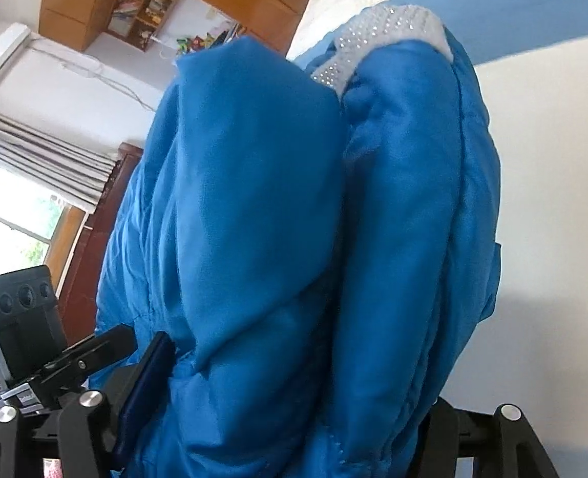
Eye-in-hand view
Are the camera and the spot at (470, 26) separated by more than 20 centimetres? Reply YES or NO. YES
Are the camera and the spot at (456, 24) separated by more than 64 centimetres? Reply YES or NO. NO
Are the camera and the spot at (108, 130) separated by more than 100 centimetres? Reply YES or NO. YES
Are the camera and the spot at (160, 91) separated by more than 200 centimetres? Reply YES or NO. YES
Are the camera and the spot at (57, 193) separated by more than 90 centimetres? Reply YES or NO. YES
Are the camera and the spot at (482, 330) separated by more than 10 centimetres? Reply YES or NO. YES
